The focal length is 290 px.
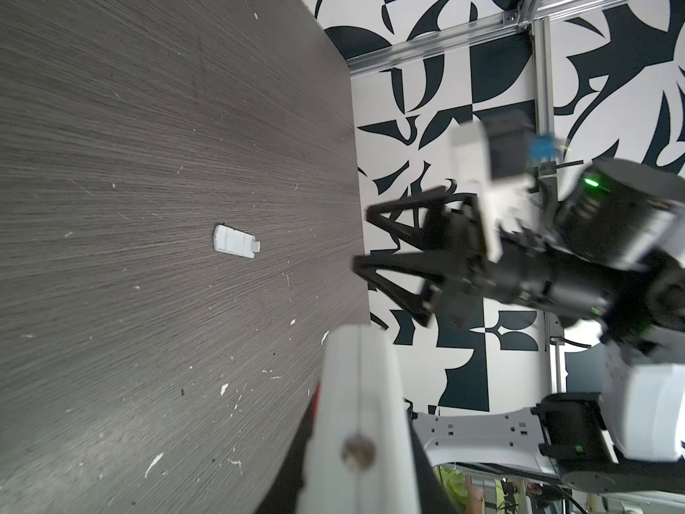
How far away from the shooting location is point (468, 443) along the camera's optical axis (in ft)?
1.452

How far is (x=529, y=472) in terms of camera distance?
472mm

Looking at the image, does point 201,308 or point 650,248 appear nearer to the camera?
point 650,248

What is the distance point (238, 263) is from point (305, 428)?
27.9 centimetres

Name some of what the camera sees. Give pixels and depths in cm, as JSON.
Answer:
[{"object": "white battery cover", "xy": [236, 241], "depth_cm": 32.0}]

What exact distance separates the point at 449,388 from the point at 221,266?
29.01 inches

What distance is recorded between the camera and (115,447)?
20.9 centimetres

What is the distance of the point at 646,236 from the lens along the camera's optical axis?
0.177m

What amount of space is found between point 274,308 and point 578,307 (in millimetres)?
321

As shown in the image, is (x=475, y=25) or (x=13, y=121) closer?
(x=13, y=121)

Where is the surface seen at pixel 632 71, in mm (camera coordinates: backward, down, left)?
(-575, -371, -620)

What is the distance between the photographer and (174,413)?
0.818ft

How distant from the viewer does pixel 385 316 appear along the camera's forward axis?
842 millimetres

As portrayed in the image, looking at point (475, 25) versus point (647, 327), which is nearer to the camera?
point (647, 327)

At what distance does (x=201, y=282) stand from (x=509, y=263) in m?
0.270

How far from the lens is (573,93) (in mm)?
616

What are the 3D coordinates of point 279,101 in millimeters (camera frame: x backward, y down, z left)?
(-413, -212, 90)

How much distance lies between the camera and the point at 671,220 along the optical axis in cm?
16.9
